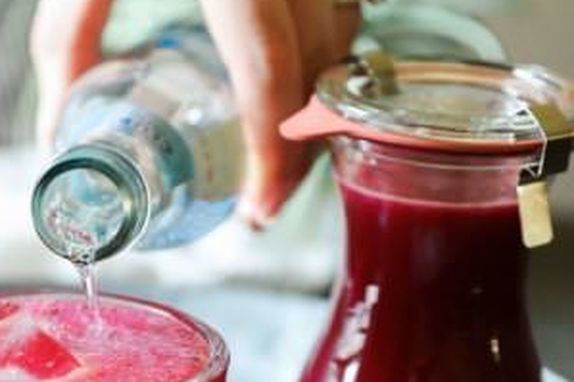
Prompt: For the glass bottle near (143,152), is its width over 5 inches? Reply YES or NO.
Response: NO.

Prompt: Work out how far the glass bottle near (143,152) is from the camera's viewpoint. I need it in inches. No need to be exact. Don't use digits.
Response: Twenty-seven inches.

